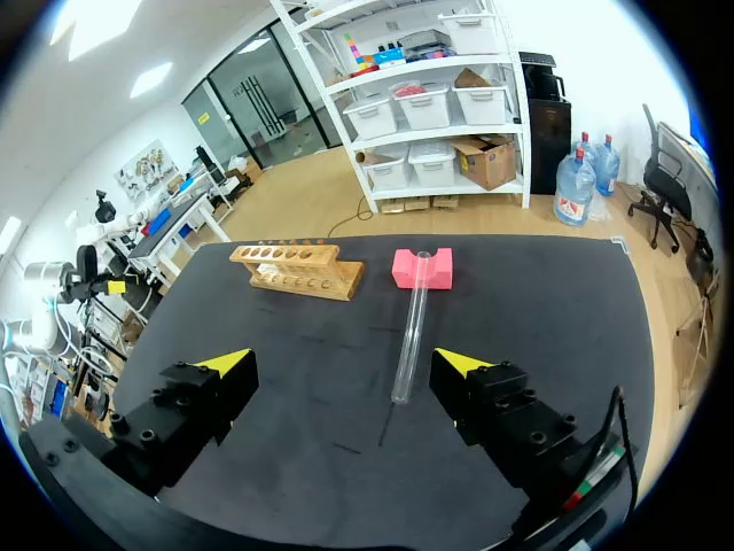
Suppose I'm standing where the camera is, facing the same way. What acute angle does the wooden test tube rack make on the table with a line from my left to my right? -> approximately 13 deg
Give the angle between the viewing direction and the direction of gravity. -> approximately 45 deg
